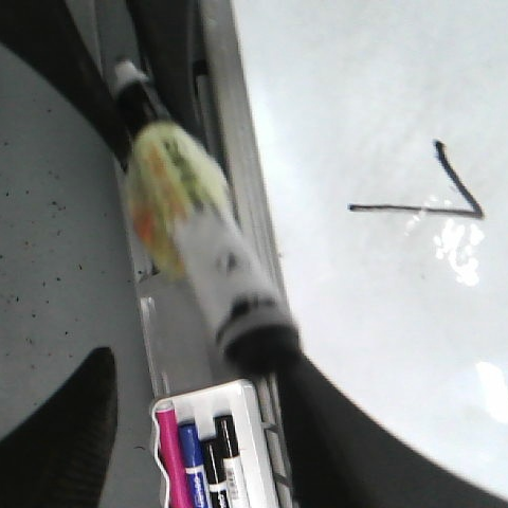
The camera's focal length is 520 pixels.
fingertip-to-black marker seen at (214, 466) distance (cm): 32.3
